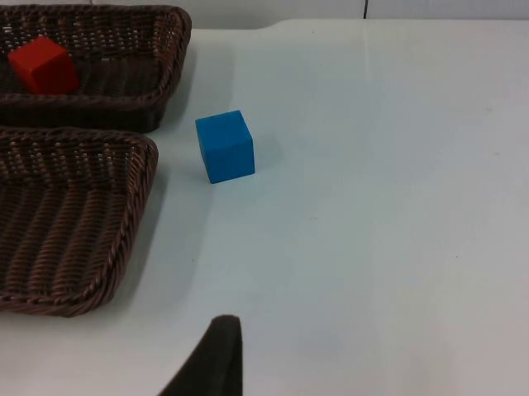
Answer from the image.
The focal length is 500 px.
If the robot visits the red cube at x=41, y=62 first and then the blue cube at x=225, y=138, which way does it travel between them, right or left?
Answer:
right
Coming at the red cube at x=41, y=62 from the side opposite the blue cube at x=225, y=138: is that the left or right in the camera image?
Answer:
left
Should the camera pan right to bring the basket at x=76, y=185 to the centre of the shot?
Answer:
no
